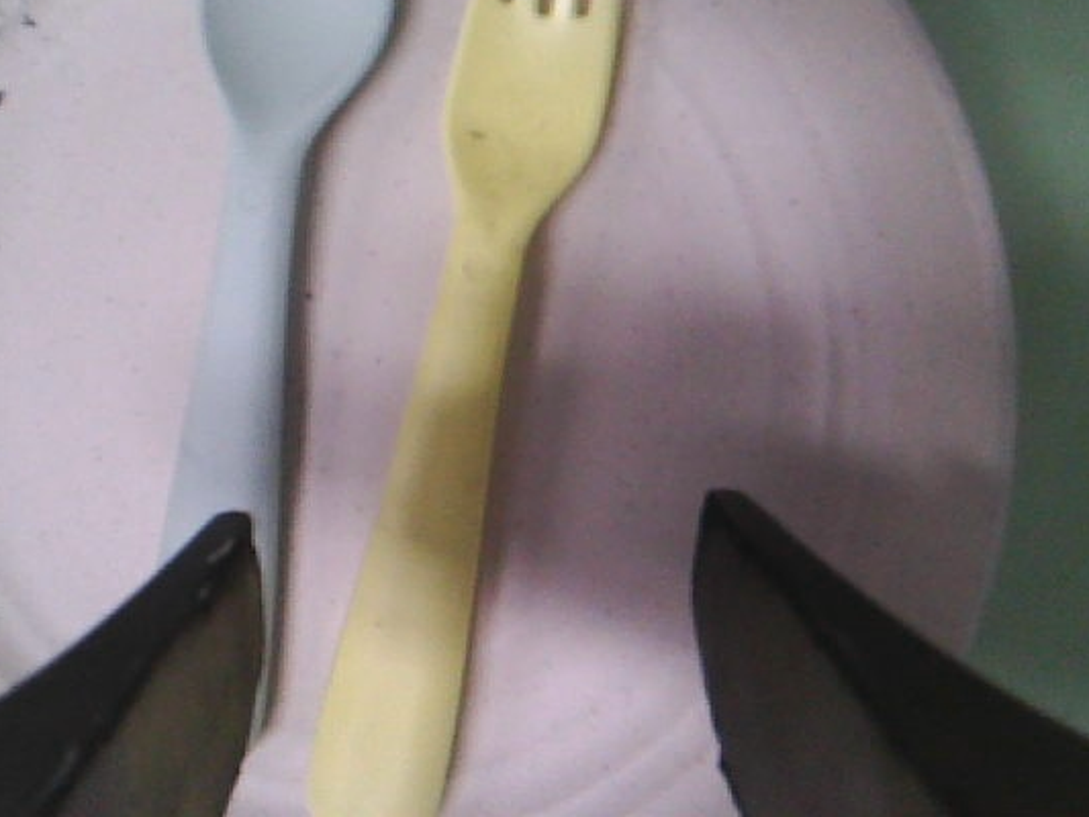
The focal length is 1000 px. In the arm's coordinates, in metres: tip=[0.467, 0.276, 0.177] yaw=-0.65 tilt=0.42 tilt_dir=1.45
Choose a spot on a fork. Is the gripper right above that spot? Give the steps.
Fork: pixel (479, 350)
Where the gripper would land: (556, 506)
Offset right in the image ≈ -0.010 m
Offset up in the image ≈ 0.025 m
Image right, in the arm's axes = (cos(yaw), sin(yaw)) = (cos(-0.65), sin(-0.65)) = (0.796, -0.605)
Image up, in the arm's axes = (-sin(yaw), cos(yaw)) = (0.605, 0.796)
Move = offset right × image right + offset up × image up = -0.010 × (0.796, -0.605) + 0.025 × (0.605, 0.796) = (0.007, 0.026) m
Target = tip + move = (0.467, 0.276) + (0.007, 0.026) = (0.474, 0.302) m
Distance to move = √(0.007² + 0.026²) = 0.027 m
Lined up (within 0.02 m)? 0.027 ≥ 0.02, so no
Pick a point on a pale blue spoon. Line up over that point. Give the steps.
Pale blue spoon: pixel (278, 146)
Where the gripper would land: (556, 506)
Offset right in the image ≈ -0.039 m
Offset up in the image ≈ 0.057 m
Image right, in the arm's axes = (cos(yaw), sin(yaw)) = (cos(-0.65), sin(-0.65)) = (0.796, -0.605)
Image up, in the arm's axes = (-sin(yaw), cos(yaw)) = (0.605, 0.796)
Move = offset right × image right + offset up × image up = -0.039 × (0.796, -0.605) + 0.057 × (0.605, 0.796) = (0.003, 0.069) m
Target = tip + move = (0.467, 0.276) + (0.003, 0.069) = (0.470, 0.345) m
Distance to move = √(0.003² + 0.069²) = 0.069 m
Lined up before moving (within 0.02 m)? 0.069 ≥ 0.02, so no
